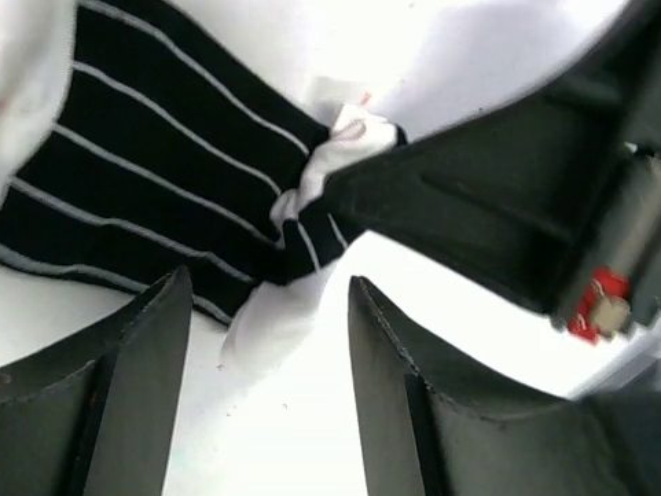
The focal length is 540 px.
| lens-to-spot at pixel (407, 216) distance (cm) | 17.6 |
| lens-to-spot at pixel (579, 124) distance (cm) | 15.3 |
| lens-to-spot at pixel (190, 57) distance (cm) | 15.6 |
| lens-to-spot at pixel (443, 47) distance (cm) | 22.9 |
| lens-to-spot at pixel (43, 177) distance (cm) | 14.3 |
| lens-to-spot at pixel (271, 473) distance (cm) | 24.5 |
